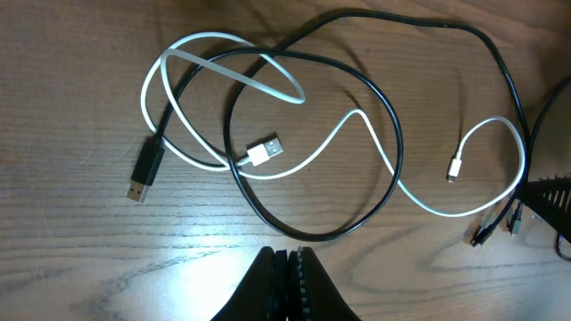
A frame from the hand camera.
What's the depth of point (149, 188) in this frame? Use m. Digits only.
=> 0.209
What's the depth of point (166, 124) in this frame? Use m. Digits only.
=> 0.204
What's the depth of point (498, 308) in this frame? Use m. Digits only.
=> 0.363
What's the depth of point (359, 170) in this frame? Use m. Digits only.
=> 0.259
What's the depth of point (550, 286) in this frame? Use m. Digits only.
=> 0.388
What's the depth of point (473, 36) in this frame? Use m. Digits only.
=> 0.268
